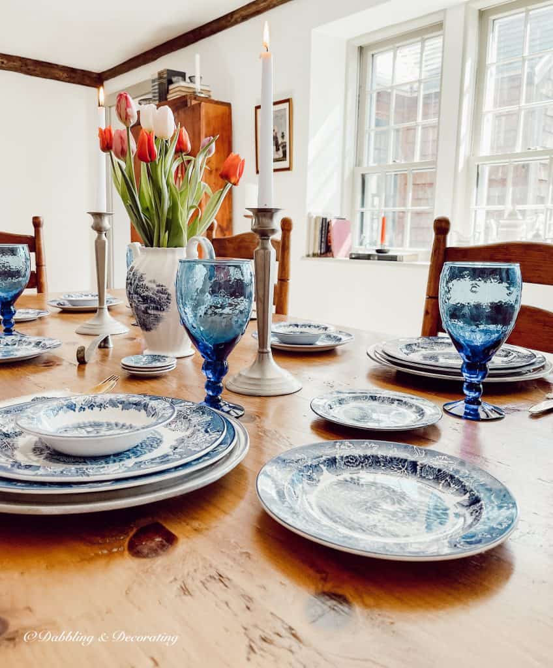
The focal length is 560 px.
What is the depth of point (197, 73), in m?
4.061
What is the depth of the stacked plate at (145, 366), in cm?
86.6
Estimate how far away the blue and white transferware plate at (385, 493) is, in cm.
42.9
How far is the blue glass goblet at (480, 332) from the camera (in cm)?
67.8
